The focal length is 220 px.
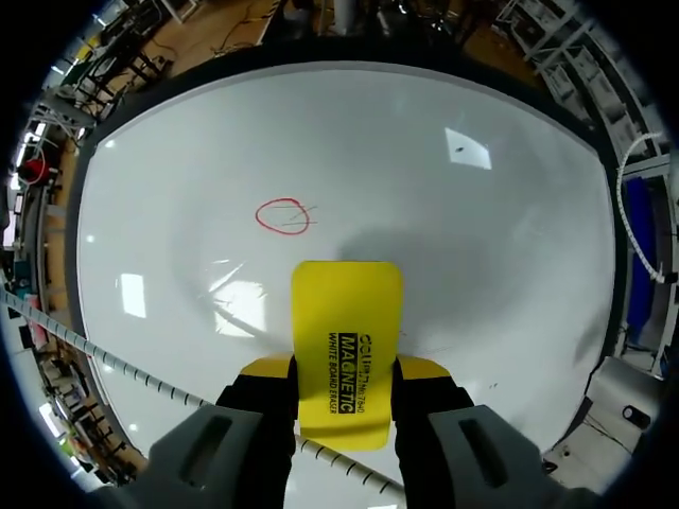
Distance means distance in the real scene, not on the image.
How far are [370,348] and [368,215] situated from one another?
0.315ft

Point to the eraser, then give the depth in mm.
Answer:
(347, 330), 85 mm

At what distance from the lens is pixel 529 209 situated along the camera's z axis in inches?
6.11

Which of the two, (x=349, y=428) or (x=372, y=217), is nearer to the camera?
(x=349, y=428)

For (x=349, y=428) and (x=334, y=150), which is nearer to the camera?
(x=349, y=428)

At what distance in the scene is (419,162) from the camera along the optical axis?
153 mm

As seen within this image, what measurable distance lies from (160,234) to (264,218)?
0.110 m

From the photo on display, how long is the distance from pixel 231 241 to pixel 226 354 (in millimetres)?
94

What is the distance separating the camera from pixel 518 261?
0.156 meters

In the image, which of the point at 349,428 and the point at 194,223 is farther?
the point at 194,223

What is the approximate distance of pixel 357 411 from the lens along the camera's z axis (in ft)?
0.277

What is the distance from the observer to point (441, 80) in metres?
0.151

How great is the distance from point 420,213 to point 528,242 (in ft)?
0.384

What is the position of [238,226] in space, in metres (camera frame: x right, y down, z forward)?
(-0.080, -0.025, 0.153)

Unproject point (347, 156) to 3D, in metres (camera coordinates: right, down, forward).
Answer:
(0.002, -0.076, 0.153)

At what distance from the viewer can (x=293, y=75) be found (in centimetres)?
15.1

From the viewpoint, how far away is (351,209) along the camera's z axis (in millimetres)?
154

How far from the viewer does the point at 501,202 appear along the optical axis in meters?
0.155
